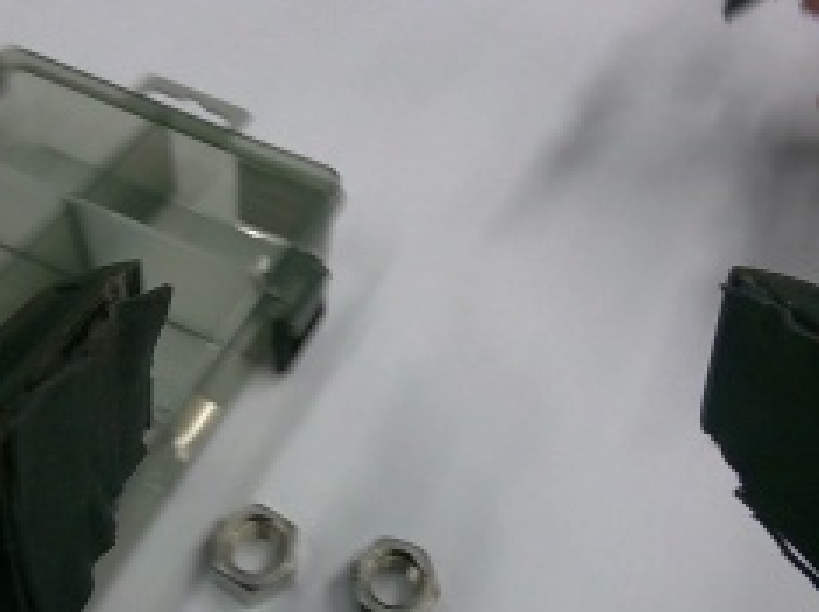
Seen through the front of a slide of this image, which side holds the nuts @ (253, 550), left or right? left
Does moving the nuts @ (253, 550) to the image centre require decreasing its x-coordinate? no
